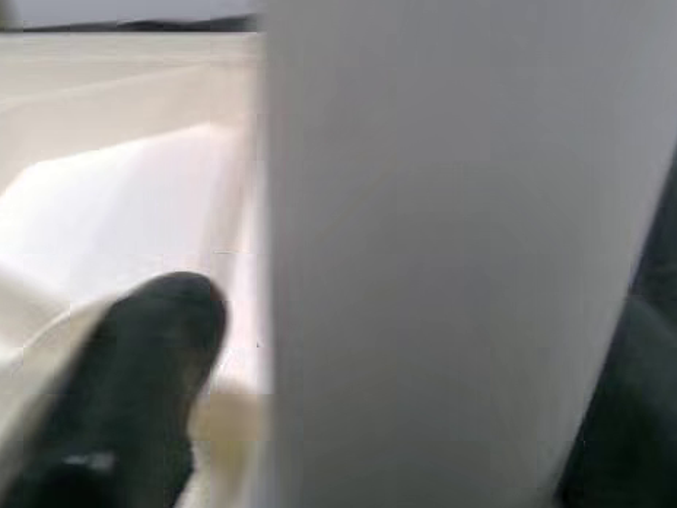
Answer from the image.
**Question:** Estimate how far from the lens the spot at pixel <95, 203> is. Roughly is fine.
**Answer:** Approximately 220 millimeters.

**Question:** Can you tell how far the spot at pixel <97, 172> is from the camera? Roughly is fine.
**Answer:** Approximately 243 millimeters.

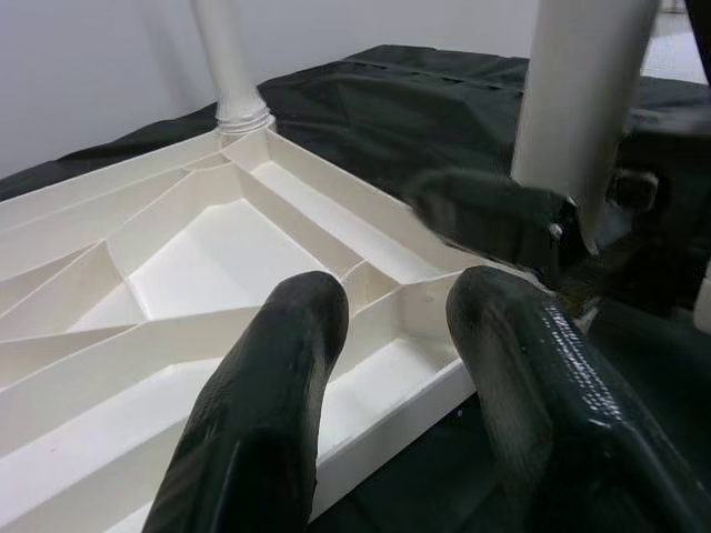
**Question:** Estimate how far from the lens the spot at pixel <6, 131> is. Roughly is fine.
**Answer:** Approximately 419 millimeters.

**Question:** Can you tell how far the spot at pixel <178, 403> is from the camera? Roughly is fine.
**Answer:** Approximately 195 millimeters.

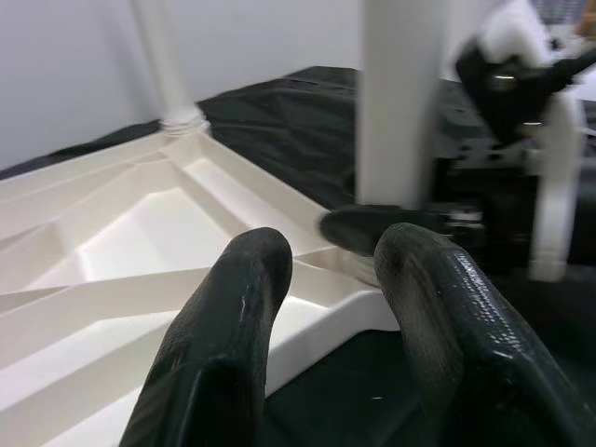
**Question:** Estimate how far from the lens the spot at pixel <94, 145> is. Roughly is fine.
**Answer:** Approximately 429 millimeters.

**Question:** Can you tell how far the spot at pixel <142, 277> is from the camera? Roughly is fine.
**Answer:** Approximately 211 millimeters.

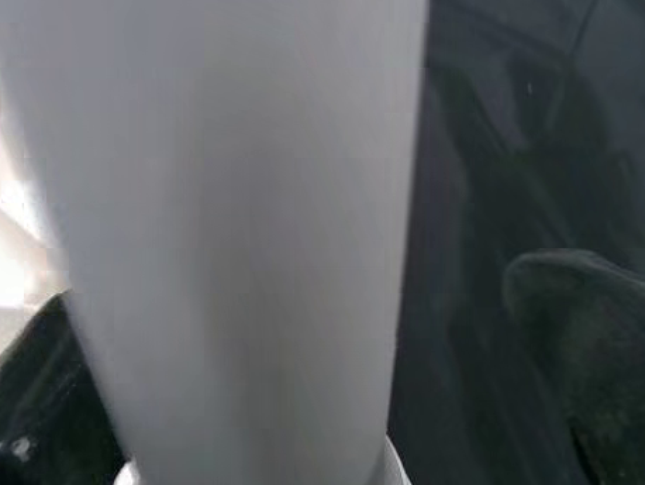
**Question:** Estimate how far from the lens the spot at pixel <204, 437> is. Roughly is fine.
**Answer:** Approximately 64 millimeters.

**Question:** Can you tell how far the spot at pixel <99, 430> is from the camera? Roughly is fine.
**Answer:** Approximately 67 millimeters.

